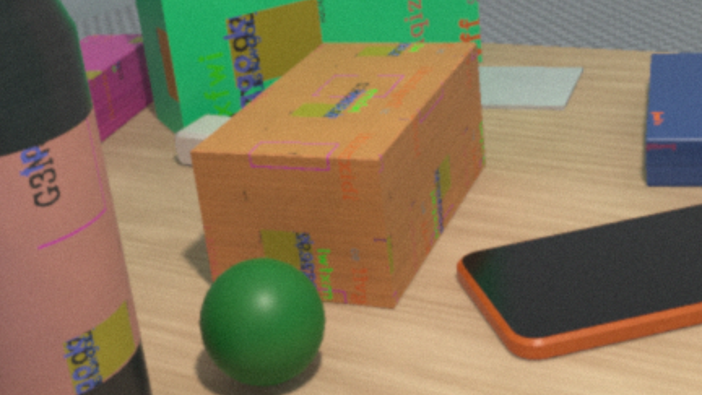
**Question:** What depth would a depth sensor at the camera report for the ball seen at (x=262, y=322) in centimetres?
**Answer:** 35.6 centimeters

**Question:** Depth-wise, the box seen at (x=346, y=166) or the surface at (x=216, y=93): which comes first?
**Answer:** the box seen at (x=346, y=166)

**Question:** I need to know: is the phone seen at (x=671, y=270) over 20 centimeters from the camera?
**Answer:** yep

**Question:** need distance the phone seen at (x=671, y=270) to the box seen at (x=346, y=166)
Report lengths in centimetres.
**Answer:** 12.3 centimeters

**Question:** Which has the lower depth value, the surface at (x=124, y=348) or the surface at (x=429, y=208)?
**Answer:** the surface at (x=124, y=348)

